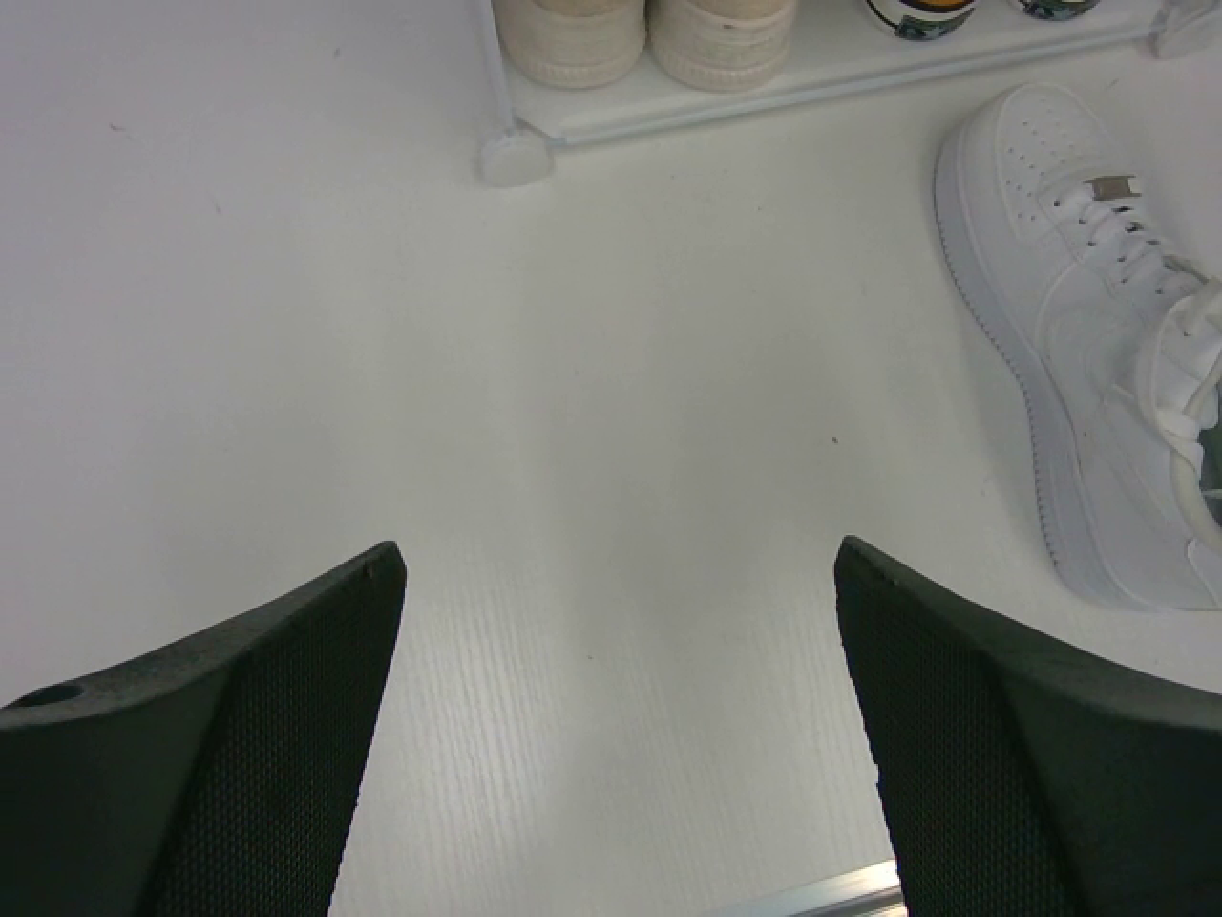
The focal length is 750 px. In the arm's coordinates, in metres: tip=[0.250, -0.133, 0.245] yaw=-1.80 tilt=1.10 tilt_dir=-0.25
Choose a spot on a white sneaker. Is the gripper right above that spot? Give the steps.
White sneaker: pixel (1104, 323)
Where the gripper would land: (601, 602)
Offset right in the image: about 0.224 m
Offset up in the image: about 0.117 m
Image right, in the arm's axes = (cos(yaw), sin(yaw)) = (cos(-1.80), sin(-1.80)) = (-0.227, -0.974)
Image up, in the arm's axes = (-sin(yaw), cos(yaw)) = (0.974, -0.227)
Move = offset right * image right + offset up * image up = 0.224 * (-0.227, -0.974) + 0.117 * (0.974, -0.227) = (0.063, -0.245) m
Target = tip + move = (0.250, -0.133) + (0.063, -0.245) = (0.313, -0.378) m
Distance to move = sqrt(0.063^2 + (-0.245)^2) = 0.253 m
Lined up (within 0.02 m)? 0.253 >= 0.02, so no
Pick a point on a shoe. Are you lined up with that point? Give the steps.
Shoe: pixel (718, 46)
Where the gripper would land: (601, 602)
Offset right in the image: about 0.062 m
Offset up in the image: about 0.281 m
Image right, in the arm's axes = (cos(yaw), sin(yaw)) = (cos(-1.80), sin(-1.80)) = (-0.227, -0.974)
Image up, in the arm's axes = (-sin(yaw), cos(yaw)) = (0.974, -0.227)
Move = offset right * image right + offset up * image up = 0.062 * (-0.227, -0.974) + 0.281 * (0.974, -0.227) = (0.260, -0.124) m
Target = tip + move = (0.250, -0.133) + (0.260, -0.124) = (0.510, -0.257) m
Distance to move = sqrt(0.260^2 + (-0.124)^2) = 0.288 m
Lined up (within 0.02 m)? 0.288 >= 0.02, so no
